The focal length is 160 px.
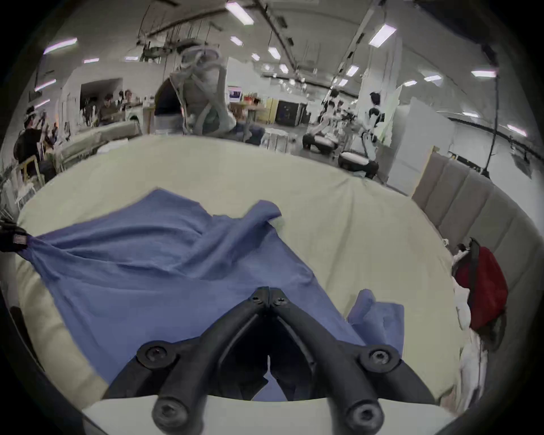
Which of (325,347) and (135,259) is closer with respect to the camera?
(325,347)

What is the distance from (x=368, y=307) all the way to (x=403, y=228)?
41.1 centimetres

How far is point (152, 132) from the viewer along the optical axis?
1809 mm

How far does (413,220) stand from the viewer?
0.499 metres

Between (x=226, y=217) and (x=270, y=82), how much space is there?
7645mm

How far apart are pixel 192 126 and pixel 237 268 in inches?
46.51

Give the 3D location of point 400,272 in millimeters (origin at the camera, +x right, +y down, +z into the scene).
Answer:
(289, 123, 273)

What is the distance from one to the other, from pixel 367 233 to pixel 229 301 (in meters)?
0.361

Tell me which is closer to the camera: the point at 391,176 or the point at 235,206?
the point at 235,206

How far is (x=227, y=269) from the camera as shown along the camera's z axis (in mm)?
221

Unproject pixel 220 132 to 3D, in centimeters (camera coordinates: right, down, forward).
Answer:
(-38.5, -64.2, 106.2)

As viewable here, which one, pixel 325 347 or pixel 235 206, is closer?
pixel 325 347

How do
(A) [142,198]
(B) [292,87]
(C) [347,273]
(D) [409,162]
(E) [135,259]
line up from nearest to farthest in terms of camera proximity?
(E) [135,259], (C) [347,273], (A) [142,198], (D) [409,162], (B) [292,87]

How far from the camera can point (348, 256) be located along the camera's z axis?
0.966ft

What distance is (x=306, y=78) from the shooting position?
4.997 meters

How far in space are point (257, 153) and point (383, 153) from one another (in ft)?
10.238

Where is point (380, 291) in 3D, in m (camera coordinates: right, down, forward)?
(0.198, 0.135, 0.231)

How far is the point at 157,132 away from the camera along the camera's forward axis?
121.4 centimetres

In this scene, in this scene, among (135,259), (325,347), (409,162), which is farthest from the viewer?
(409,162)

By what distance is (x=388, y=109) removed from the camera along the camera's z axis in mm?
2197

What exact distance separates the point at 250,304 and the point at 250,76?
24.479 ft

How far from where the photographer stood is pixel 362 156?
2352 millimetres

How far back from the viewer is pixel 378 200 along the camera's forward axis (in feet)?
1.858
